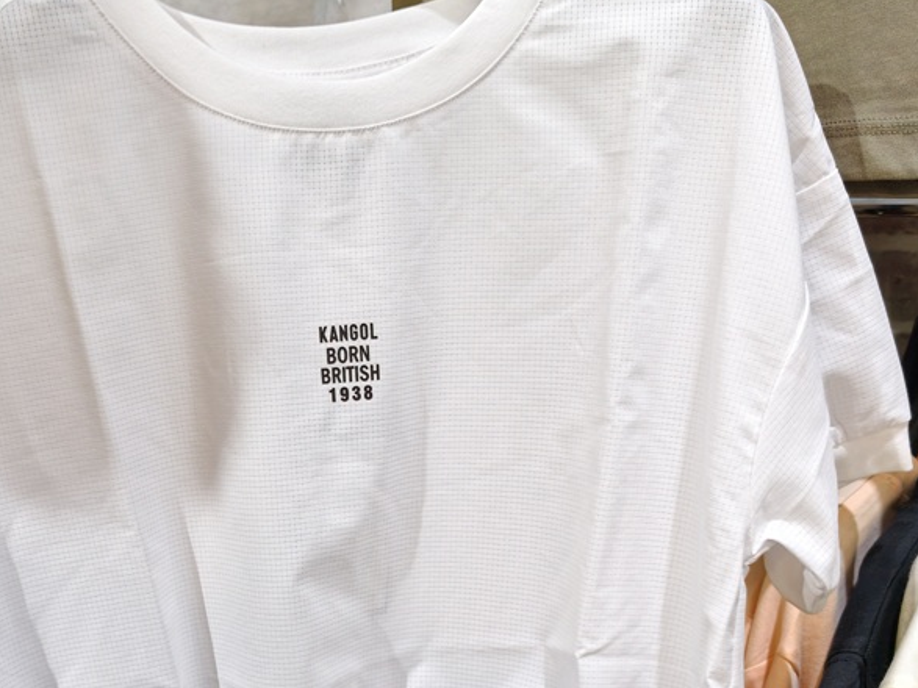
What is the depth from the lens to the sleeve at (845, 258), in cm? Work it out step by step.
Edges: (775, 19), (848, 484)
True span across the view ≈ 24.3 cm
Apparent span = √((848 - 775)² + (484 - 19)²) = 471 px
Focal length ≈ 1080 px
Distance = focal length × true span / apparent span = 1080 × 24.3 / 471 = 55.7 cm
